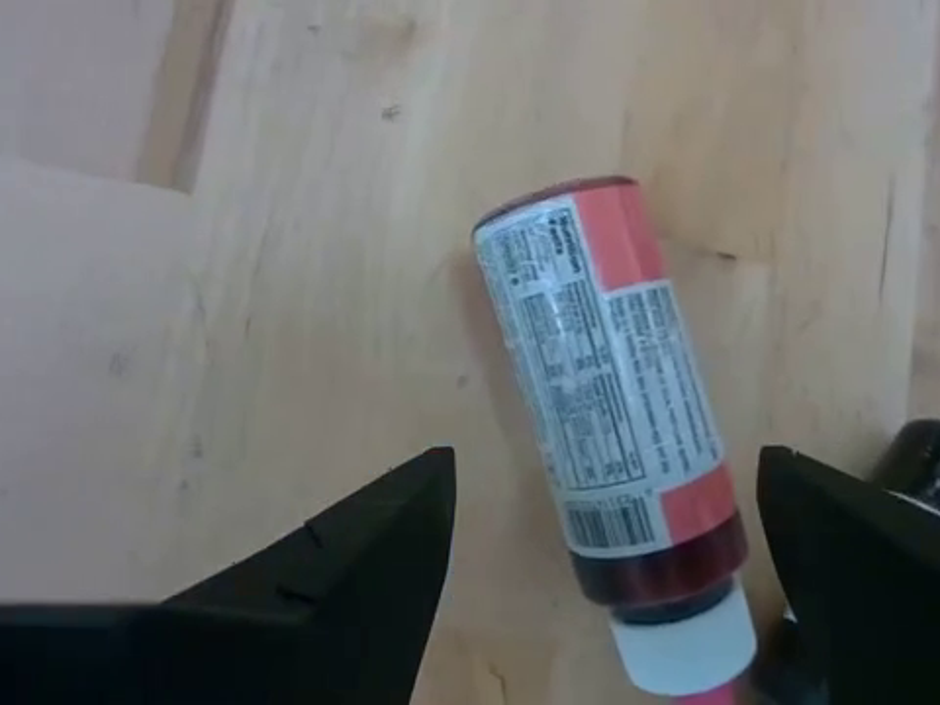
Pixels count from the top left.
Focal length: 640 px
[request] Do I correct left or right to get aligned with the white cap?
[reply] right
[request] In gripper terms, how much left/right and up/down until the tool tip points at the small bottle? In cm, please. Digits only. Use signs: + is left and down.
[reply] [0.1, -0.6]
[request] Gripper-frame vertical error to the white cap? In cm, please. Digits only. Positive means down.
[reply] 3.5
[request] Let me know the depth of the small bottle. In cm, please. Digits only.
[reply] 11.2
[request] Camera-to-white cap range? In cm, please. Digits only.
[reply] 11.7
